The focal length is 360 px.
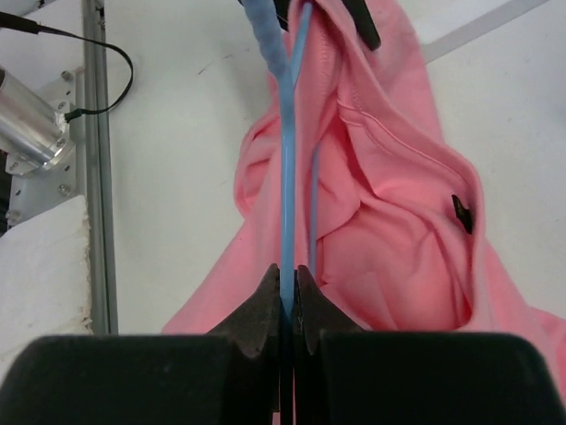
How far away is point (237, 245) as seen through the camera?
0.739ft

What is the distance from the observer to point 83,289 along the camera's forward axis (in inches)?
11.72

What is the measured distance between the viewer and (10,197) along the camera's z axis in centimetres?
37.7

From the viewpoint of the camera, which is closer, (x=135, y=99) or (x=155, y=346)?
(x=155, y=346)

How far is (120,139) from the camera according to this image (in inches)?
14.92

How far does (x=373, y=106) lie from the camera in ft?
0.627

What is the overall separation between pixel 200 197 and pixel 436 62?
0.739 feet

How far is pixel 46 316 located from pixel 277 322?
290 mm

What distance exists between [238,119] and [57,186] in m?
0.194

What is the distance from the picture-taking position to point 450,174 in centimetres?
20.0

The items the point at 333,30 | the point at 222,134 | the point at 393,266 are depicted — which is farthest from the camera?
the point at 222,134

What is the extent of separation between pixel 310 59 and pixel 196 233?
17.5 centimetres

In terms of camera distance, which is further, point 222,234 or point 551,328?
point 222,234

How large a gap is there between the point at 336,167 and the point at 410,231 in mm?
56

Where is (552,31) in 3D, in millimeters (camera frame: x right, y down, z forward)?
(207, -139, 274)

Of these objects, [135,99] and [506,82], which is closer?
[506,82]

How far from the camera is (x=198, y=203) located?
0.309 m

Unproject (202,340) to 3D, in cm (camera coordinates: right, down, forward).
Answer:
(-0.8, 1.2, 3.4)

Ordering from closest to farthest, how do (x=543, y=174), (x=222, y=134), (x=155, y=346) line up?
(x=155, y=346) < (x=543, y=174) < (x=222, y=134)

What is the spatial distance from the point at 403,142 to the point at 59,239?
0.306 m

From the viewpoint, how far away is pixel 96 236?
1.070 ft

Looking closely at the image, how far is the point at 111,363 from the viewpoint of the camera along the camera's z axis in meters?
0.033

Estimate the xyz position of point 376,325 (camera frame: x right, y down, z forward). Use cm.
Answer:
(4.8, 5.8, 18.6)
